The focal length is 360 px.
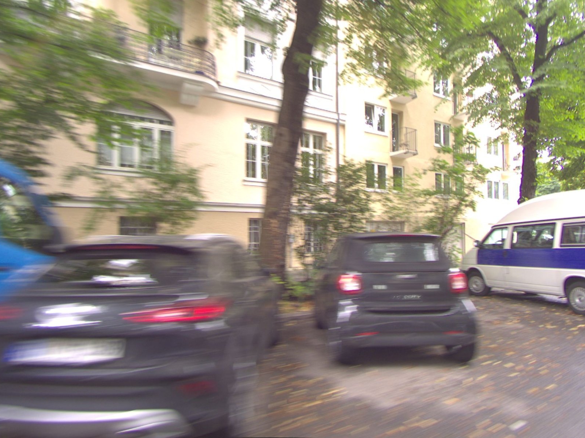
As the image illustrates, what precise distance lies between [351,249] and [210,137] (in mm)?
10110

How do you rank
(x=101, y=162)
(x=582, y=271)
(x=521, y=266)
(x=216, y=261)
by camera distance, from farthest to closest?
1. (x=101, y=162)
2. (x=521, y=266)
3. (x=582, y=271)
4. (x=216, y=261)

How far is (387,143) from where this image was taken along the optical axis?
1861 cm

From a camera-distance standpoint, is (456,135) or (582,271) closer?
(582,271)

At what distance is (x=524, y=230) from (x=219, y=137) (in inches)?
392

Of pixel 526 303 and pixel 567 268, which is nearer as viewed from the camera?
pixel 567 268

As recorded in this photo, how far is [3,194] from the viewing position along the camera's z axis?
3.19 m

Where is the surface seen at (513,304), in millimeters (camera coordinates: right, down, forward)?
(4657, 1742, 7863)

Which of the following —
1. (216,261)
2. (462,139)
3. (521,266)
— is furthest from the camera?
(462,139)

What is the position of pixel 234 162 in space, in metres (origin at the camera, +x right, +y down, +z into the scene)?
(-2.23, -2.10, 13.75)

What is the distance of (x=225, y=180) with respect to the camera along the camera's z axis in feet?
44.3

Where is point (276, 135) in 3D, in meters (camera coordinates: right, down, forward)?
(-0.35, -1.71, 7.70)

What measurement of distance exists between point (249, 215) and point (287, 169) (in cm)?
674

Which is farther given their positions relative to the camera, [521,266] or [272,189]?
[521,266]

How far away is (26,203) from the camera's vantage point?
3.54 m

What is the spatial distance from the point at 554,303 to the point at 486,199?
1770cm

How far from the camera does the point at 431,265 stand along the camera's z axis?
421 centimetres

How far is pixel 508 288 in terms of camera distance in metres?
10.5

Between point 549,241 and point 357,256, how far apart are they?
5599mm

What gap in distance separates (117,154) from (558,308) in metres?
12.6

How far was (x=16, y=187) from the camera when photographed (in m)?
3.35

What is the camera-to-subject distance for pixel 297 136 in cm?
788

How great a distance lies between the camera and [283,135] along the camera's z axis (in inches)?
298
